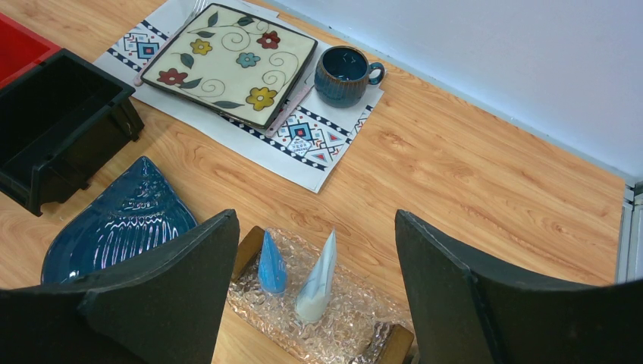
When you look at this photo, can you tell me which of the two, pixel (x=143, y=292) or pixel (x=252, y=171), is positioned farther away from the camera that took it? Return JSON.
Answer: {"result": "pixel (x=252, y=171)"}
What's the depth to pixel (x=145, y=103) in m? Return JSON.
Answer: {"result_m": 0.489}
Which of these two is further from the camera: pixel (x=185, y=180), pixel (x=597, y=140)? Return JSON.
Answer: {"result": "pixel (x=597, y=140)"}
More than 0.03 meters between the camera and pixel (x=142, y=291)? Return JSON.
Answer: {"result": true}
